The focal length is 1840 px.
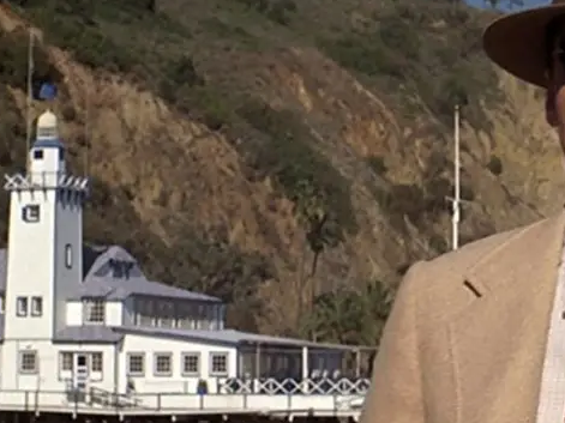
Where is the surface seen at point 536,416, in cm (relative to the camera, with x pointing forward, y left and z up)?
(301, -42, -34)

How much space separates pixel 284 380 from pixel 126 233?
22.6 meters

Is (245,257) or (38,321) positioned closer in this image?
(38,321)

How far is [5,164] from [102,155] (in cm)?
556

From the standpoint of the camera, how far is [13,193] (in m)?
52.6

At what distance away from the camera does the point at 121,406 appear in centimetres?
4842

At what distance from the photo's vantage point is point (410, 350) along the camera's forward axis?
10.5 feet

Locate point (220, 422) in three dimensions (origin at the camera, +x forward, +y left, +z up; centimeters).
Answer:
(4820, 163, -553)

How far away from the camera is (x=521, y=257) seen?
126 inches

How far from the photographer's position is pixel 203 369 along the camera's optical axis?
166 feet

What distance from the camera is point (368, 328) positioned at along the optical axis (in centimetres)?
6547

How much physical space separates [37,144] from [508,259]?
50.2m

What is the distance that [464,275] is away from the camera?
10.6 feet

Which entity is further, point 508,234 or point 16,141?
point 16,141

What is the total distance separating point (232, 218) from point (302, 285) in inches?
168

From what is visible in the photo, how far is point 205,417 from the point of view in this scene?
4809cm

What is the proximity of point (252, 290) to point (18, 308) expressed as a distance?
24644 mm

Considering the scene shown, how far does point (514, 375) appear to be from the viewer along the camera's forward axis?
9.95 feet

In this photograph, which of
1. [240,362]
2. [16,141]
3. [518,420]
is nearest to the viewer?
[518,420]

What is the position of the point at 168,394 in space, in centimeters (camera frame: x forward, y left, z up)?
(4852, 299, -483)

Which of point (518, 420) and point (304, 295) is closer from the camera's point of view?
point (518, 420)

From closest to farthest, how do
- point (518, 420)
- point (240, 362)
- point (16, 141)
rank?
point (518, 420) < point (240, 362) < point (16, 141)

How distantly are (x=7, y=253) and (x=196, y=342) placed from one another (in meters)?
6.71
